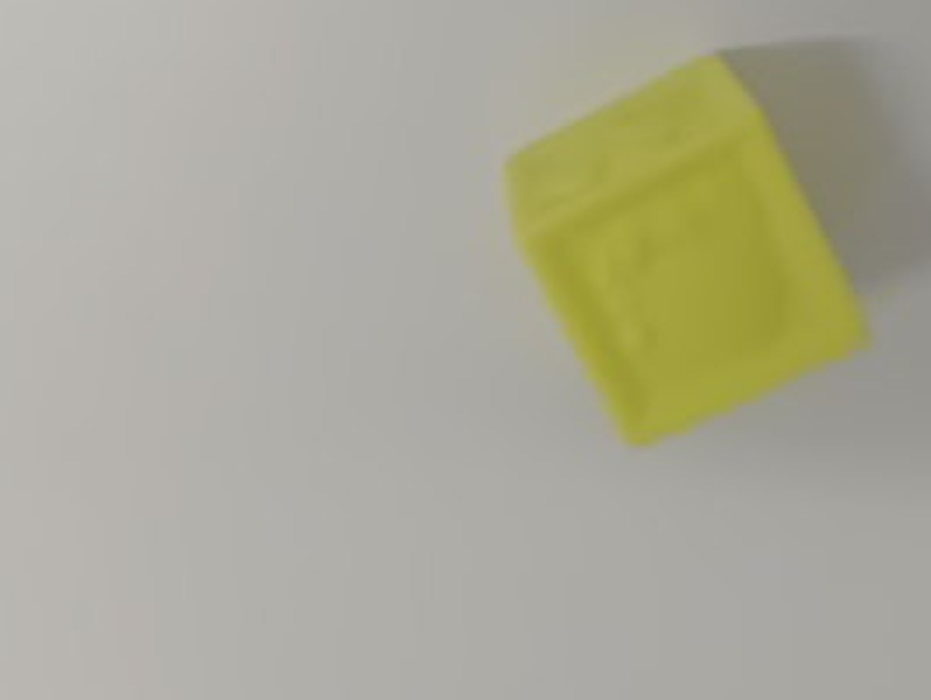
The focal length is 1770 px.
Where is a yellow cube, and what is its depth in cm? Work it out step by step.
Position in the image: (666, 225)
Edges: (606, 111), (753, 398)
Apparent span = √((753 - 606)² + (398 - 111)²) = 322 px
Physical span ≈ 6.8 cm
Distance = focal length · physical span / apparent span = 1770 · 6.8 / 322 = 37.4 cm
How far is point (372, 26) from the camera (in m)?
0.390
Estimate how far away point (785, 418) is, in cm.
41.3
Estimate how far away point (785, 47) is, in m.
0.390
